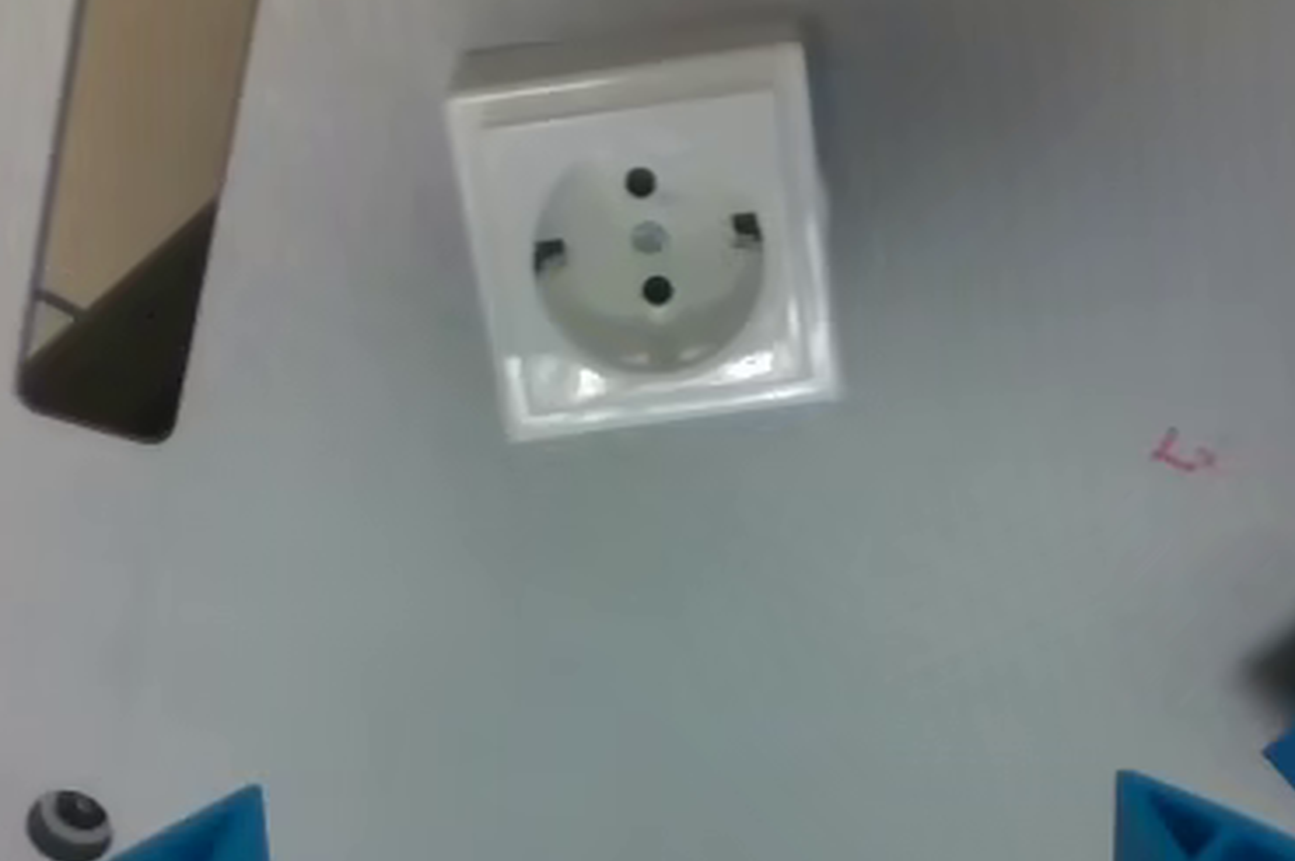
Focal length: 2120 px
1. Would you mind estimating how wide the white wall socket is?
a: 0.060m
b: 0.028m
a
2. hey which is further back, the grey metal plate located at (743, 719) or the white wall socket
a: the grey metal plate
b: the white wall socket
a
